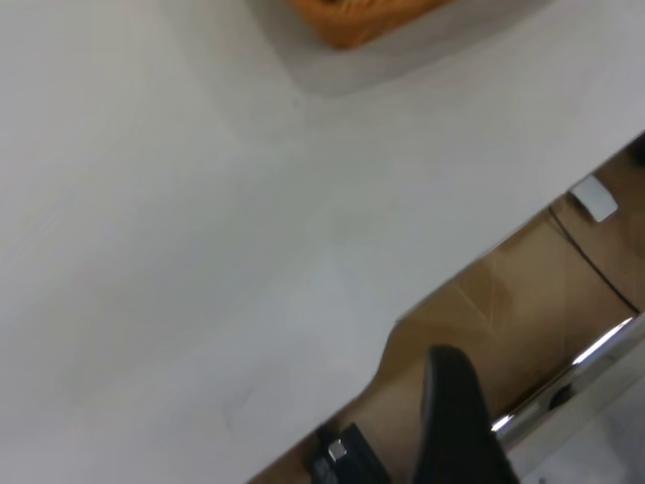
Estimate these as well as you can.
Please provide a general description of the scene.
A broad, pale surface with a notched edge occupies most of the view, and part of an object rests on it near the top. Beyond the edge, a brown floor is visible with a thin dark cable and a small white item. Dark, blurred shapes and a shiny metallic part appear towards the bottom of the image.
Measure pixel (164,309) to the table near (202,252), straight line.
Roughly 0.047 m
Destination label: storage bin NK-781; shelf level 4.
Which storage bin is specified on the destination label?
The destination label specifies storage bin NK-781.
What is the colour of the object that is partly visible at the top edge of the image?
The object at the top edge is orange.
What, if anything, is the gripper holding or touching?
The gripper does not appear to be holding or touching anything.
From the camera's point of view, is pixel (447,118) or pixel (263,452) farther away?
Pixel (447,118)
Using depth, how far is pixel (162,276) from pixel (395,251)?
Roughly 0.167 m
